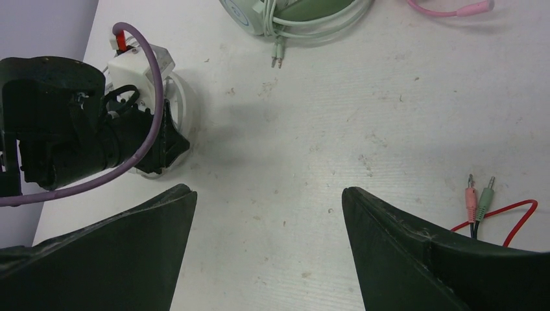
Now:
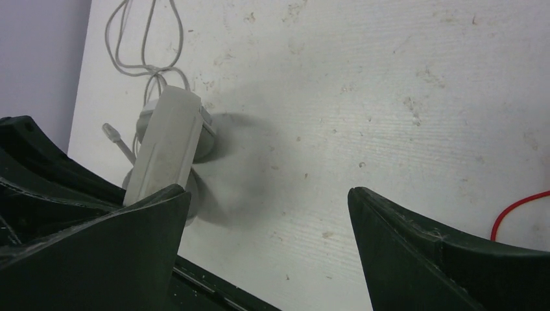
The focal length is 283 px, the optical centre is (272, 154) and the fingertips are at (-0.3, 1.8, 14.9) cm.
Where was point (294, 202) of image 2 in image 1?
[275, 248]
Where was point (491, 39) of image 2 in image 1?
[414, 112]
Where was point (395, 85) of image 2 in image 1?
[351, 145]
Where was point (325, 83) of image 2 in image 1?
[296, 144]
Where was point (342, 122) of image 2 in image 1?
[311, 176]
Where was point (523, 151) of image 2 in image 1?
[446, 192]
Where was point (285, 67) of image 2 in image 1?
[262, 131]
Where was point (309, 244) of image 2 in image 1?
[291, 285]
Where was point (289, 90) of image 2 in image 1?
[266, 151]
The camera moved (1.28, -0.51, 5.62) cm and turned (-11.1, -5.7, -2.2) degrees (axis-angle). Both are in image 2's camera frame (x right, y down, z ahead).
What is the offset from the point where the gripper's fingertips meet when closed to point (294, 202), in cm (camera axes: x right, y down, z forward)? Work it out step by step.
In image 1: (275, 248)
Lens distortion: small
Without the rotation = (275, 248) rotated by (11.1, 5.7, 2.2) degrees = (300, 191)
Shift in y = 191 − 202 = -11 px
Pixels from centre = 191 − 154 = 37 px
Depth = (focal length × move down − pixels from centre × move ahead) ÷ shift = (283 × (-0.51) − 37 × 5.62) ÷ (-11) = (-144.33 − 207.94) ÷ (-11) = -352.27 ÷ (-11) = 32.0 cm
Right of the camera = (x − centre x) × depth ÷ focal length = (294 − 272) × 32.0 ÷ 283 = 2.5 cm
Down from the camera = (y − centre y) × depth ÷ focal length = (202 − 154) × 32.0 ÷ 283 = 5.4 cm
Offset = (right, down, depth) − fingertips = (2.5, 5.4, 32.0) − (-0.3, 1.8, 14.9) = (2.8, 3.6, 17.1) cm
Between the fingers? no
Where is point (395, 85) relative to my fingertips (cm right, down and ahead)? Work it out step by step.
In image 1: (351, 145)
Lens distortion: small
Without the rotation = (351, 145) rotated by (11.1, 5.7, 2.2) degrees = (386, 92)
Shift in x = 386 − 395 = -9 px, too small to triangulate
Depth by eye ≈ 26.9 cm
Right of the camera ≈ 11.8 cm
Down from the camera ≈ -6.7 cm
Offset = (right, down, depth) − fingertips = (11.8, -6.7, 26.9) − (-0.3, 1.8, 14.9) = (12.1, -8.5, 12.0) cm
Between the fingers? no
